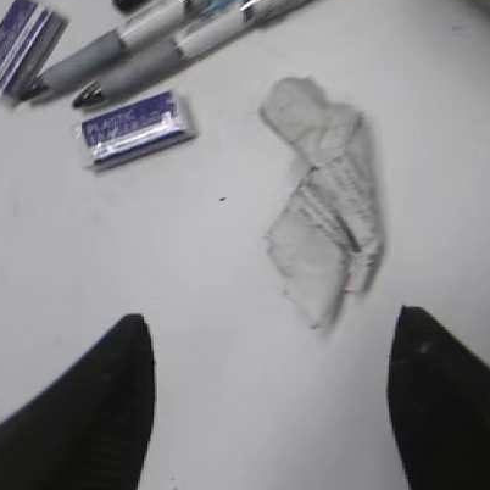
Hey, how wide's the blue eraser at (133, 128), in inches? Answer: Just about 0.8 in.
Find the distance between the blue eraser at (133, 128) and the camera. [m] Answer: About 0.251 m from the camera.
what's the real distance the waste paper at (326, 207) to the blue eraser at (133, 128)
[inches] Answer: Around 3.5 in.
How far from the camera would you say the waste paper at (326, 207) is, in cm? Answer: Somewhere near 23.7 cm.
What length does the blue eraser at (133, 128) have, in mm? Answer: 48 mm or so.
